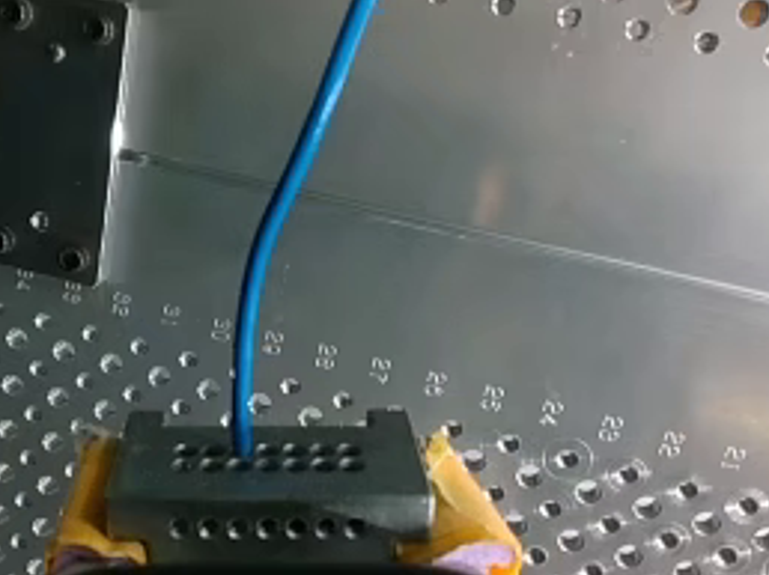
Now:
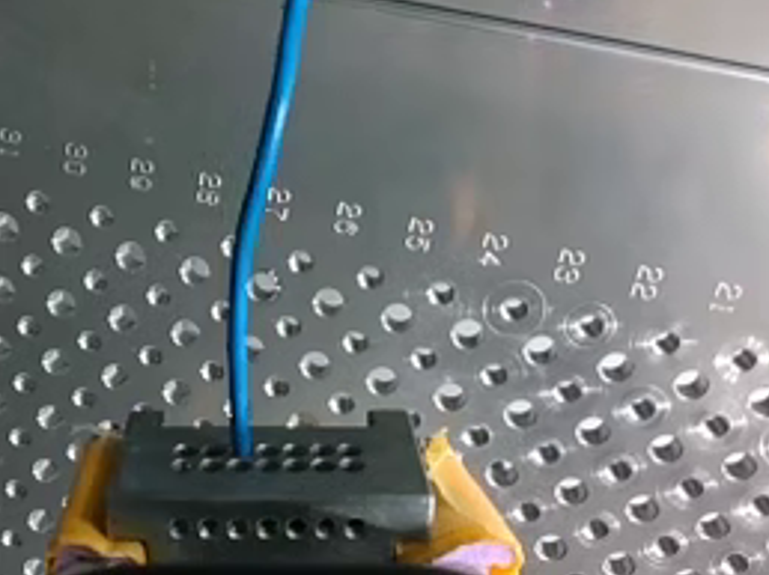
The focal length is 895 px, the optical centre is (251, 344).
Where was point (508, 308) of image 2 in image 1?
[562, 457]
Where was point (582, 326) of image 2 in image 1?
[621, 473]
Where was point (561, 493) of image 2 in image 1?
out of view
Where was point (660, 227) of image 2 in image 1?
[681, 403]
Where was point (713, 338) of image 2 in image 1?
[724, 488]
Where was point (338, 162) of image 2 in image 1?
[429, 342]
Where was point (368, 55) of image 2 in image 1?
[455, 266]
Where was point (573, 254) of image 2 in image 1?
[614, 420]
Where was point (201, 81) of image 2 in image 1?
[324, 278]
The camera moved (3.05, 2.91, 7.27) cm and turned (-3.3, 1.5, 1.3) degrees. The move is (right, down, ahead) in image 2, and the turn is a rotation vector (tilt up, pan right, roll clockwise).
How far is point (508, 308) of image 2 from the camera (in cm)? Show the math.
In image 1: (562, 457)
Lens distortion: small
With the camera's turn undone = (562, 457) rotated by (3.3, -1.5, -1.3) degrees = (536, 397)
Shift in y = 397 − 308 = 89 px
Pixels from centre = 397 − 344 = 53 px
Depth = (focal length × move down − pixels from centre × move ahead) / shift = (895 × 2.91 − 53 × 7.27) / 89 = (2604.45 − 385.31) / 89 = 2219.14 / 89 = 24.9 cm
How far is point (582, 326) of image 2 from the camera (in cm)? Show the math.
In image 1: (621, 473)
Lens distortion: small
With the camera's turn undone = (621, 473) rotated by (3.3, -1.5, -1.3) degrees = (594, 412)
Shift in y = 412 − 326 = 86 px
Pixels from centre = 412 − 344 = 68 px
Depth = (focal length × move down − pixels from centre × move ahead) / shift = (895 × 2.91 − 68 × 7.27) / 86 = (2604.45 − 494.36) / 86 = 2110.09 / 86 = 24.5 cm
